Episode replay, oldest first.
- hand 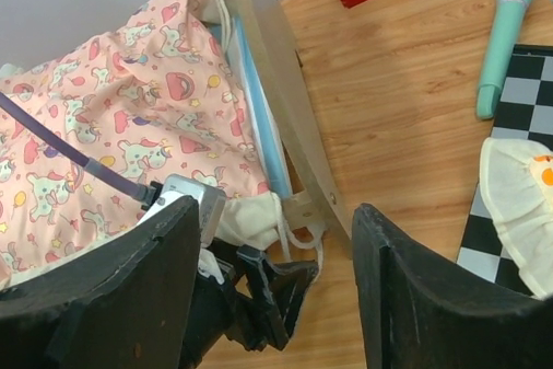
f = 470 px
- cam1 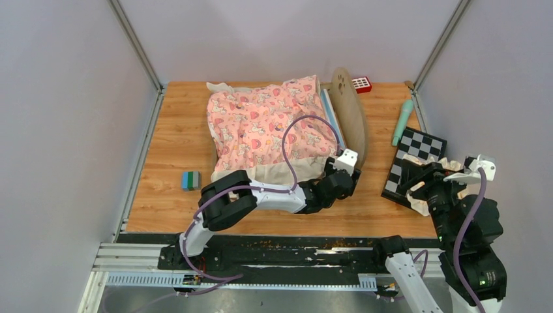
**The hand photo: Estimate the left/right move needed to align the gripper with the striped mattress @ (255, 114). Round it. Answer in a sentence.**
I need to move sideways to line up with the striped mattress @ (255, 114), and the move is 4 cm left.

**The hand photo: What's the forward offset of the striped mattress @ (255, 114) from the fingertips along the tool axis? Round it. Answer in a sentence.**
Counting only the direction the gripper points, the striped mattress @ (255, 114) is ahead of the jaw tips by 30 cm.

